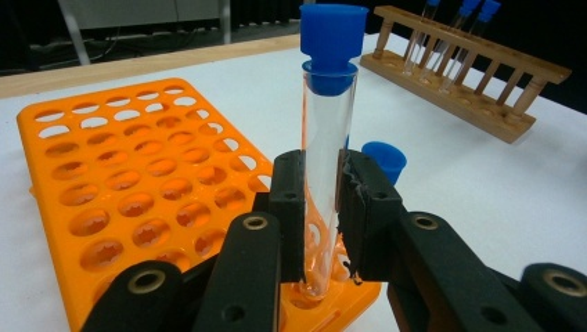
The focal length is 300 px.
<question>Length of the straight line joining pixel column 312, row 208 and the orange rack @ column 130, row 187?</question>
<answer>13.2cm</answer>
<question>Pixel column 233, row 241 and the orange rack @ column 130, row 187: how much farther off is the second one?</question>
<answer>10.9cm</answer>
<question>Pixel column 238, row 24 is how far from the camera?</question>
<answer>227.1cm</answer>
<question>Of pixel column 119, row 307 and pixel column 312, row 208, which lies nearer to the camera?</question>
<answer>pixel column 119, row 307</answer>
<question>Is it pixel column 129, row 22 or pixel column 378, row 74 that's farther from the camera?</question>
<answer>pixel column 129, row 22</answer>
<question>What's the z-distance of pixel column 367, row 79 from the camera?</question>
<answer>43.6cm</answer>
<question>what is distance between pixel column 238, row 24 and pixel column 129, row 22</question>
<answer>95.6cm</answer>
